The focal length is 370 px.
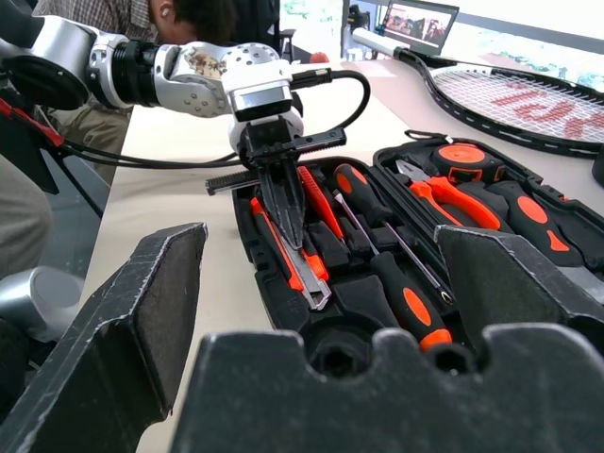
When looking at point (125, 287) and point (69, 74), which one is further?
point (69, 74)

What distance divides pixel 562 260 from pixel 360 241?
0.15 metres

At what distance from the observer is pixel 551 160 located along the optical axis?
1.459 ft

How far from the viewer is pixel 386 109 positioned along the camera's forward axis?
584 millimetres

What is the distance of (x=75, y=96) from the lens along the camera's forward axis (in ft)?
1.09

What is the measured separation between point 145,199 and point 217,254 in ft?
0.38

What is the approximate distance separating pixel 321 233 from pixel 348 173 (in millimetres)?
86

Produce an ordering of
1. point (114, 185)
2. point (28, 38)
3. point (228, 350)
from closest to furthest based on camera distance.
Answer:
point (228, 350) < point (28, 38) < point (114, 185)

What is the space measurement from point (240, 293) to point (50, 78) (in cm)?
24.4

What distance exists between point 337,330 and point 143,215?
0.22 metres

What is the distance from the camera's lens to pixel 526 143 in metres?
0.47

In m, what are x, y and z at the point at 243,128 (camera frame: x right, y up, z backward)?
(-0.042, 0.076, -0.295)

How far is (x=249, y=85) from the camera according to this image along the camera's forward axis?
0.800 feet

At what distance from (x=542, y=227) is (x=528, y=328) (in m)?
0.29

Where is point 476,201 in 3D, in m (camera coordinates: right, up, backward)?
(0.154, 0.020, -0.319)

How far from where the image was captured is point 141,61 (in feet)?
1.07

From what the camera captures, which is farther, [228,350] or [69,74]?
[69,74]

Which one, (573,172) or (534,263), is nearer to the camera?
(534,263)

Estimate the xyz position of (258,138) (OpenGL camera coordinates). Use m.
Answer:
(-0.030, 0.067, -0.286)

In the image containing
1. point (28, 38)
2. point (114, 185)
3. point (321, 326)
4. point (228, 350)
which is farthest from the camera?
point (114, 185)

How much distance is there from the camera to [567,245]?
0.925ft

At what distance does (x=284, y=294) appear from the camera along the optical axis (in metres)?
0.26

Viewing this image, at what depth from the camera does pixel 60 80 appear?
0.32 meters
